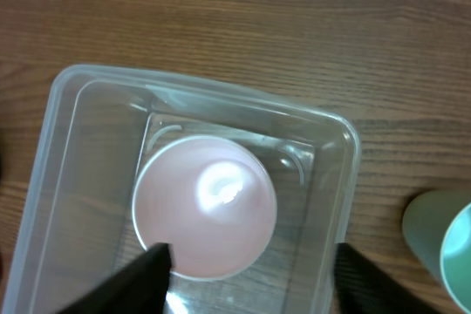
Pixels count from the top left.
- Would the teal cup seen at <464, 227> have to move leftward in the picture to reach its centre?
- yes
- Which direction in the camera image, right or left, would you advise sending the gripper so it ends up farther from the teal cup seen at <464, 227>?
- left
